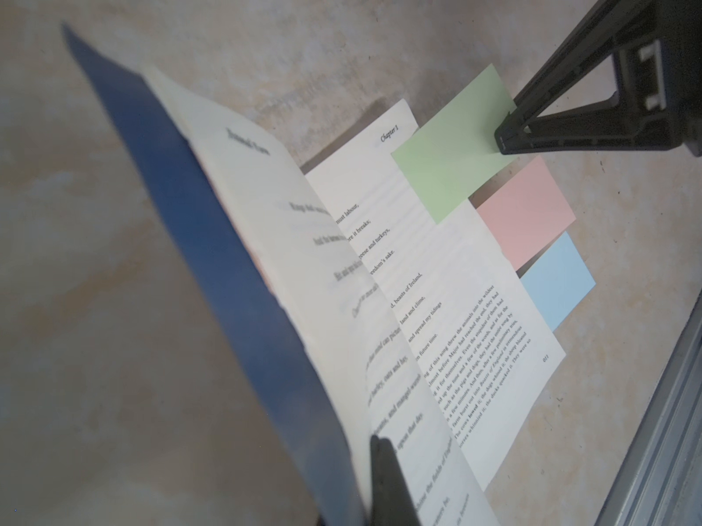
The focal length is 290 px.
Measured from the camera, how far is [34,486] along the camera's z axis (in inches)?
4.28

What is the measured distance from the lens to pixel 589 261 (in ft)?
0.835

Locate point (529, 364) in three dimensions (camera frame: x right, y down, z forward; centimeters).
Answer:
(12.8, 6.9, 21.0)

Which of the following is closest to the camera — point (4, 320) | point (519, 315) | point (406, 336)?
point (4, 320)

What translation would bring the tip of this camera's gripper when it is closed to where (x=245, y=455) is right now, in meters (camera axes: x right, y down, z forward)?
(-0.050, 0.033, 0.043)

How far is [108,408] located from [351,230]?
5.13 inches

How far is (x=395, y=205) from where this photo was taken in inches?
6.87

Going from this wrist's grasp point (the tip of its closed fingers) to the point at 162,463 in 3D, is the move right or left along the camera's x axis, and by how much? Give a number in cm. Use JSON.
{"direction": "left", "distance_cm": 8.1}

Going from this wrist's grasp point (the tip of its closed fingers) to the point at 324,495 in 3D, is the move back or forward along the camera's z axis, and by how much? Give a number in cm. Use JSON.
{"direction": "back", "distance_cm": 3.5}

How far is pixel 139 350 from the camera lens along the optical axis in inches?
4.95

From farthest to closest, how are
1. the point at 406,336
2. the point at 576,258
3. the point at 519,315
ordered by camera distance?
1. the point at 576,258
2. the point at 519,315
3. the point at 406,336

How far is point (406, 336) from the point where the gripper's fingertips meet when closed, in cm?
8.1

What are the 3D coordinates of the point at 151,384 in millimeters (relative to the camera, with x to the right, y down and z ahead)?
(-86, 49, 126)

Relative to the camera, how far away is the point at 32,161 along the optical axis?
0.388 feet

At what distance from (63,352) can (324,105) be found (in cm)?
16.3

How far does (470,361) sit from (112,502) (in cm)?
18.9

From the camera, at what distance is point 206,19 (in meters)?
0.150

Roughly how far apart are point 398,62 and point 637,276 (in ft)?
0.963

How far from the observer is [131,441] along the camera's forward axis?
0.398 feet

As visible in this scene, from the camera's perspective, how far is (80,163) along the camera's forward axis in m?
0.124

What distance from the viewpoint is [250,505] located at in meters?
0.136

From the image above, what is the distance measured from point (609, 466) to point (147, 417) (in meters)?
0.332

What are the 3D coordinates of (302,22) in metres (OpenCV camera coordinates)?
(-0.028, -0.130, 0.171)

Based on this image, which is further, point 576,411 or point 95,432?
point 576,411

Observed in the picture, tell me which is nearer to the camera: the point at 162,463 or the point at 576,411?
the point at 162,463

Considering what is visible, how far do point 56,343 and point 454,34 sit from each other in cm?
28.7
